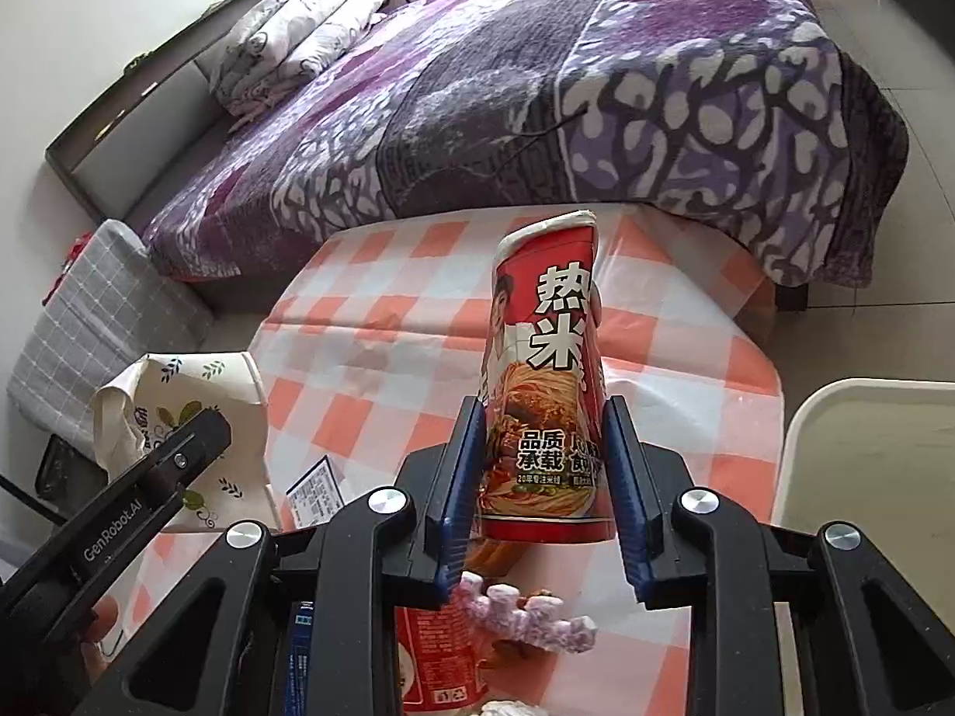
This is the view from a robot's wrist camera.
Operator: Determine the physical width of the flattened red noodle cup.
Robot: about 1.2 inches
